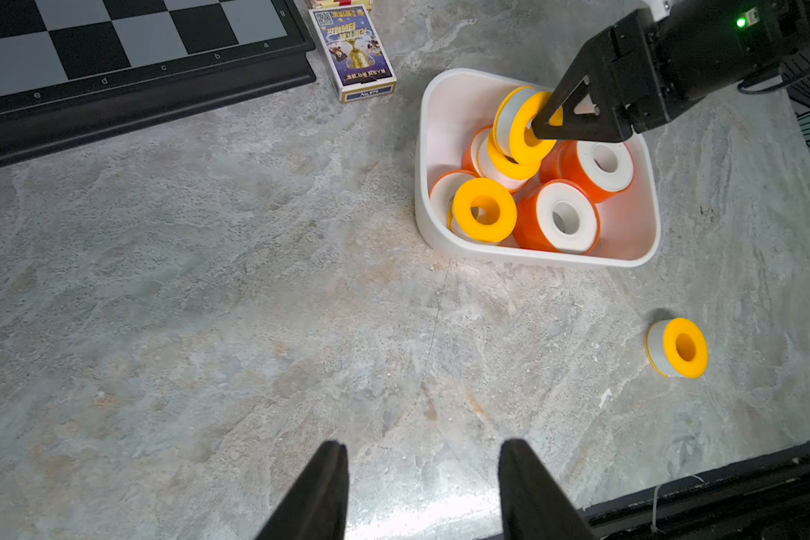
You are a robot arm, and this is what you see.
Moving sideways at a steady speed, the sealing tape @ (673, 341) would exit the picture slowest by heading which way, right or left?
left
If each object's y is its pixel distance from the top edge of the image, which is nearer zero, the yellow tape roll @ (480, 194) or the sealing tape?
the yellow tape roll
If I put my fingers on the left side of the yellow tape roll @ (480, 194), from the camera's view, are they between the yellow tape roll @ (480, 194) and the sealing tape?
no
